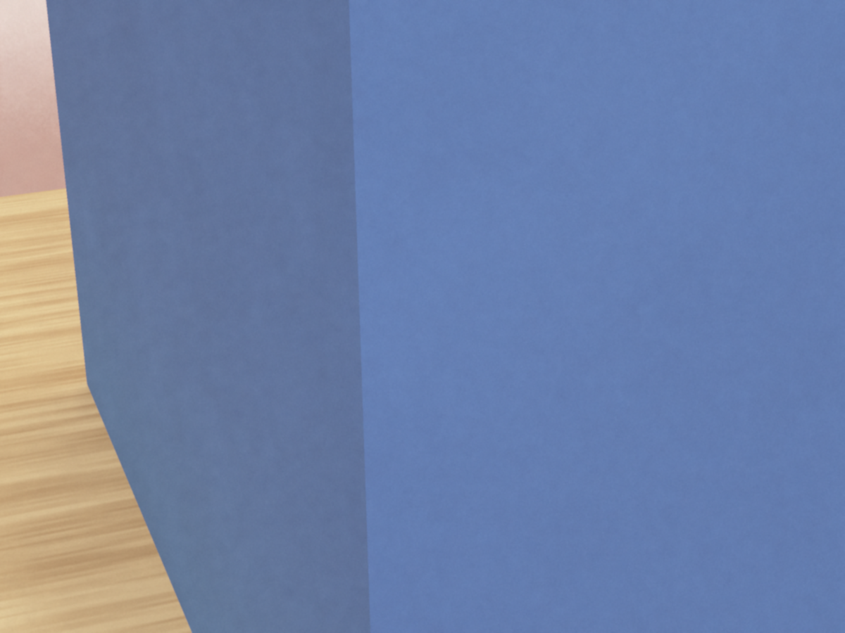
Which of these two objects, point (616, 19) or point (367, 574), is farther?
point (367, 574)

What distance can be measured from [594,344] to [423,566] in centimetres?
4.4

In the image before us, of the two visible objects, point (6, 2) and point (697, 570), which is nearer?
point (697, 570)

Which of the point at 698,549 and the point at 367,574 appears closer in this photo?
the point at 367,574

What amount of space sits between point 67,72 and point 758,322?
0.281 meters

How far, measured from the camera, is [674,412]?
29.3cm

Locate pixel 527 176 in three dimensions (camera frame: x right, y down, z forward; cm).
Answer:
(1.5, -2.0, 26.6)

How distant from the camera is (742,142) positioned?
276mm

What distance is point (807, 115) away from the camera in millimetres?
278

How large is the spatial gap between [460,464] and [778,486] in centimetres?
5.9

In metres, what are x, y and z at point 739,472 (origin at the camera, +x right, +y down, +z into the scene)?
(0.052, 0.026, 0.302)

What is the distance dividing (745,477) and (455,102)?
0.288ft

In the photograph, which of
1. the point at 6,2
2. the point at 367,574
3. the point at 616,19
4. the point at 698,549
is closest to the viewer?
the point at 616,19

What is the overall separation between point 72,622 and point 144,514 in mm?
49

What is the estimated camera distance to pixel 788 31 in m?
0.271

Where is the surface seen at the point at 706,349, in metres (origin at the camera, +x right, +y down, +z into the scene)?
(0.045, 0.005, 0.290)

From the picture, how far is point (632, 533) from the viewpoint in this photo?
11.80 inches

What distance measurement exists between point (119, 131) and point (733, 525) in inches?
8.04

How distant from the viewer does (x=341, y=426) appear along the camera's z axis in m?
0.286

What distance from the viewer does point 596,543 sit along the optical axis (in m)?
0.298

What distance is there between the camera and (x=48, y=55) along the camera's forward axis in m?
0.908

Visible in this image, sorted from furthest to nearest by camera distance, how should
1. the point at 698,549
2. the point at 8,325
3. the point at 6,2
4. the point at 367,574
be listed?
the point at 6,2, the point at 8,325, the point at 698,549, the point at 367,574

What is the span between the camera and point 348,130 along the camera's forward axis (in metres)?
0.256
